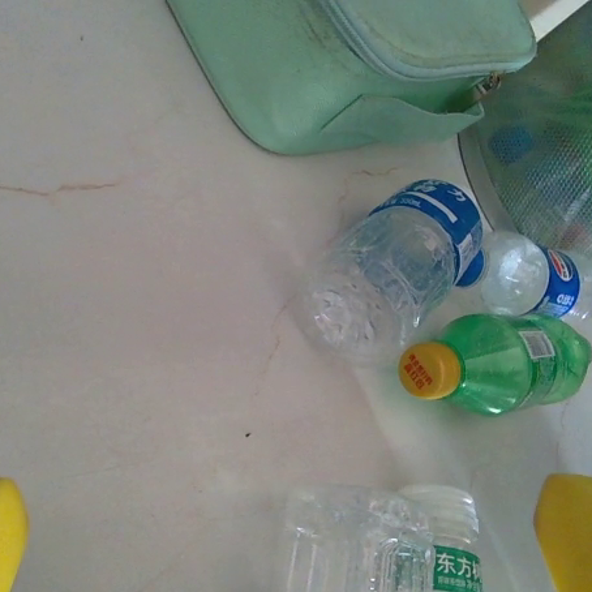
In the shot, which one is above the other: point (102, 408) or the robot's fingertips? point (102, 408)
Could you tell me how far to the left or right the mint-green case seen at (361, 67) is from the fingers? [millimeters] right 40 mm
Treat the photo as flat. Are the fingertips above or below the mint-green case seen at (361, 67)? below
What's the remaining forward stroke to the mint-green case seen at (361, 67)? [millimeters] 201 mm
